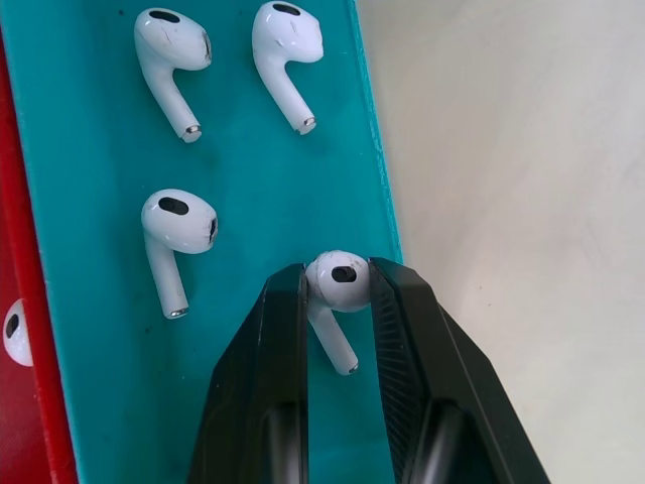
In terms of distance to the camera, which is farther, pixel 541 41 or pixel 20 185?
pixel 541 41

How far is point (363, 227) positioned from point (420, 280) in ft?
0.140

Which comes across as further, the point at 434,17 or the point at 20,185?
the point at 434,17

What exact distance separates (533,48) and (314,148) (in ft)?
0.249

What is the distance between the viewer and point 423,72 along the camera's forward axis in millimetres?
121

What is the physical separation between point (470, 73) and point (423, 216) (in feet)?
0.152

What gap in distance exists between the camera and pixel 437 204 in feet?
0.396

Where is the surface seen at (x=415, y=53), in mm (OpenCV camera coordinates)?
(30, -57, 121)

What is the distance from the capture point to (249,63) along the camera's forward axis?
4.68 inches

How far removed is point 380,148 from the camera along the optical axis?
121mm

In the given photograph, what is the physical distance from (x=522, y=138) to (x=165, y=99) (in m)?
0.106

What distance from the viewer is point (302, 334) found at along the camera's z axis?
0.068 metres

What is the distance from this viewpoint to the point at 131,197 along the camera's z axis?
0.108 metres

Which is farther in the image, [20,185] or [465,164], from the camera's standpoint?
[465,164]

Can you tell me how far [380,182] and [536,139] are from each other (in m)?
0.051

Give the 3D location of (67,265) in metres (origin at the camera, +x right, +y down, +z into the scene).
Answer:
(-0.051, 0.005, 0.080)

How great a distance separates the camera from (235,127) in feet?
0.384

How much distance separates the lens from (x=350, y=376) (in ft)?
0.354

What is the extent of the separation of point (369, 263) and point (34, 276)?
0.071 metres

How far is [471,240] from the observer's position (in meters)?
0.120

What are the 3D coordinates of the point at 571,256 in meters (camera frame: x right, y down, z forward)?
(0.079, 0.005, 0.122)
